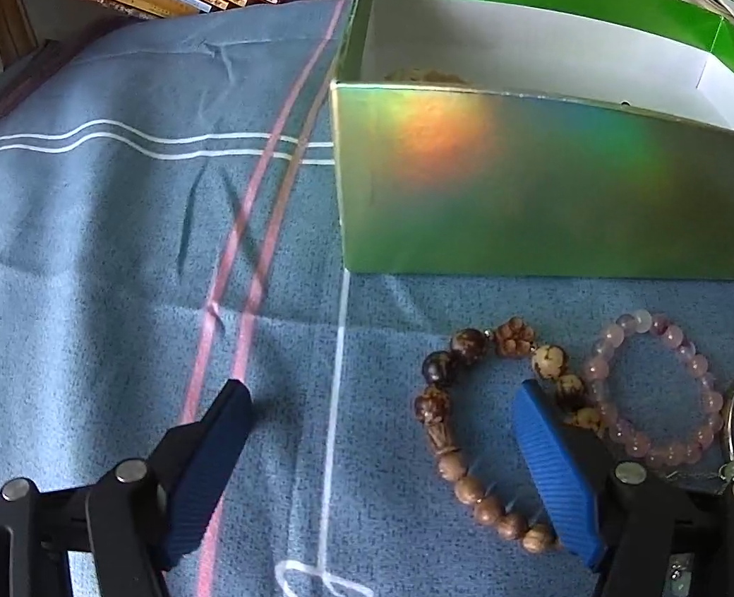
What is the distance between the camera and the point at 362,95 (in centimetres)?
9.3

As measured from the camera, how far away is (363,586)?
9.4cm

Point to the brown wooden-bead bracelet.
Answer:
(472, 432)

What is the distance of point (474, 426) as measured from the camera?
0.12 metres

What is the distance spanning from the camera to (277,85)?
229 mm

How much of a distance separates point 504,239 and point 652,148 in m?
0.06

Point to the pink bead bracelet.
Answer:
[656,389]

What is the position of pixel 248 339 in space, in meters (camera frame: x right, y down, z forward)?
(-0.038, 0.013, 0.136)

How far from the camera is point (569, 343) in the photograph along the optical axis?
0.439ft

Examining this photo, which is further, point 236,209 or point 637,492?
point 236,209

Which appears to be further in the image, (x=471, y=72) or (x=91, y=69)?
(x=91, y=69)

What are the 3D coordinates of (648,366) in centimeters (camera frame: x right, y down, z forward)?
(9.8, 2.5, 12.7)

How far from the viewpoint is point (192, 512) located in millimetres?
73

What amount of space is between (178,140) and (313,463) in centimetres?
17.6

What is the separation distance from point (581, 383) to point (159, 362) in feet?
0.44

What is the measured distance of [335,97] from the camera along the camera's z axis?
0.09m

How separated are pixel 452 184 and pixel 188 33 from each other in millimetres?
311

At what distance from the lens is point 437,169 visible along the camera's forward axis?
110mm

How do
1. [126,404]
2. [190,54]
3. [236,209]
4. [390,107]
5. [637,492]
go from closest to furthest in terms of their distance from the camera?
[637,492], [390,107], [126,404], [236,209], [190,54]

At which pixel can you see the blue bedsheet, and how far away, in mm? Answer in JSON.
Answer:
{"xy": [63, 220], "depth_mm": 169}
